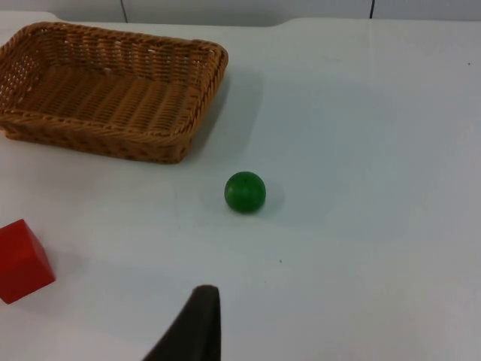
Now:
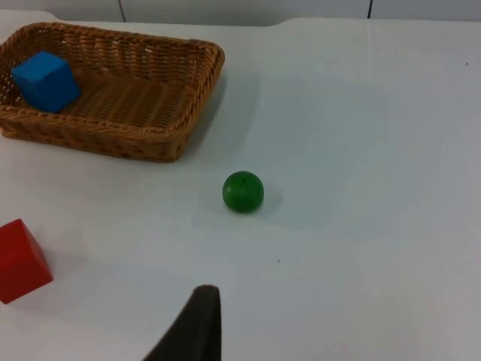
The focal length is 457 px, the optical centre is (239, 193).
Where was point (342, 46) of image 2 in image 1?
[344, 46]
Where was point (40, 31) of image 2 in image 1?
[42, 30]
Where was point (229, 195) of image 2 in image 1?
[231, 196]
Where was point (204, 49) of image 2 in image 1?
[208, 49]
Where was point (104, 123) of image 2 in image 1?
[109, 126]
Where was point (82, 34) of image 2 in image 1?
[84, 35]
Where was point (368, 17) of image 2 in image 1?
[370, 17]
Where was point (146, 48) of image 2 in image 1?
[149, 48]
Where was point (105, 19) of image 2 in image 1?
[106, 18]
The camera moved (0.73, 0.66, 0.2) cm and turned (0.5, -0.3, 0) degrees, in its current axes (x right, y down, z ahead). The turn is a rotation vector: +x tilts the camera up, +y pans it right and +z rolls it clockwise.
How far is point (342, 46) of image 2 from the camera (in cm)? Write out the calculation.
Same point in image 1: (344, 46)
Lens distortion: small
Corrected for the turn = (344, 46) rotated by (-0.5, 0.3, 0) degrees = (346, 50)
Parallax in x = 346 - 342 = 4 px, too small to triangulate
Depth ≈ 67.0 cm
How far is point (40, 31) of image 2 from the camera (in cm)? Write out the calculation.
Same point in image 1: (42, 30)
Lens distortion: small
Corrected for the turn = (42, 30) rotated by (-0.5, 0.3, 0) degrees = (45, 35)
Parallax in x = 45 - 40 = 5 px, too small to triangulate
Depth ≈ 63.3 cm
